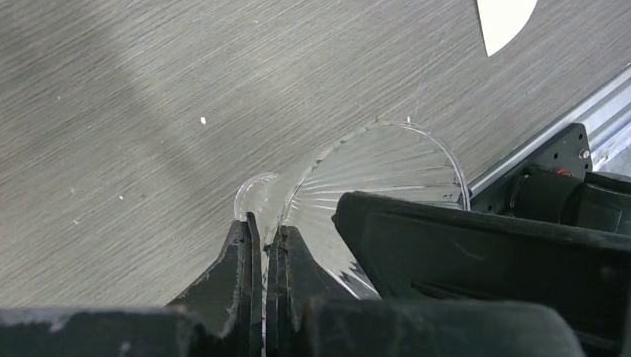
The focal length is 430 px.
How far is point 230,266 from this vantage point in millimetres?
97

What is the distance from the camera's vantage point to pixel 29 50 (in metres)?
0.25

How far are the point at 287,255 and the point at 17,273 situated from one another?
26.5cm

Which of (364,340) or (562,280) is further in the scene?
(562,280)

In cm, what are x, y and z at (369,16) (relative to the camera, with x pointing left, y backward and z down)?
(-4.3, -35.7, -13.2)

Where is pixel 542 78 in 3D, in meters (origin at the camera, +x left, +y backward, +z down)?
(-0.233, -0.466, -0.103)

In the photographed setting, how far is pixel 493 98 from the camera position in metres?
0.44

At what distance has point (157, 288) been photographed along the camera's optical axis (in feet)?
1.07

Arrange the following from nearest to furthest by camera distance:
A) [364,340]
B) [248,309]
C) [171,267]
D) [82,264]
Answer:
1. [364,340]
2. [248,309]
3. [82,264]
4. [171,267]

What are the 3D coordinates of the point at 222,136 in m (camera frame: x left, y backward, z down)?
(0.071, -0.323, -0.032)

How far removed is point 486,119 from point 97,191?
0.36 metres

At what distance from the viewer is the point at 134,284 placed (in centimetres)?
31.8

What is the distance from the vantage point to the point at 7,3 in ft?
0.79

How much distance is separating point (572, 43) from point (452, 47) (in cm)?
16.2

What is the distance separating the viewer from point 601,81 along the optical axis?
0.51m

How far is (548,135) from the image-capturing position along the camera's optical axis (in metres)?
0.49

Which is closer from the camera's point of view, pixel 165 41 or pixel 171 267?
pixel 165 41

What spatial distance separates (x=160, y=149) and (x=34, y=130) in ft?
0.27

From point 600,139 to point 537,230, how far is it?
497 mm

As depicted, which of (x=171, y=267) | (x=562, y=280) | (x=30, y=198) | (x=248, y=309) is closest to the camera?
(x=248, y=309)

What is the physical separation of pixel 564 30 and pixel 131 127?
0.43 metres

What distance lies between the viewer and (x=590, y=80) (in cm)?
50.2

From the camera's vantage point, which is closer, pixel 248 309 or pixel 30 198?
pixel 248 309
